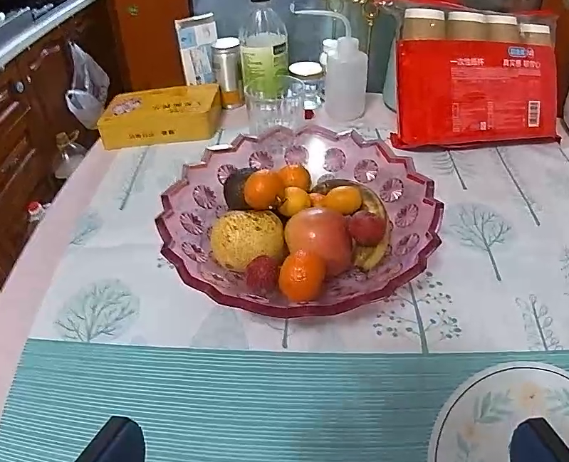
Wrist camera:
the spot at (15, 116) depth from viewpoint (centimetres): 134.3
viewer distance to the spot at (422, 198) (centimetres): 43.2
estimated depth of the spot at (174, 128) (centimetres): 63.2
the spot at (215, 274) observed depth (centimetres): 39.9
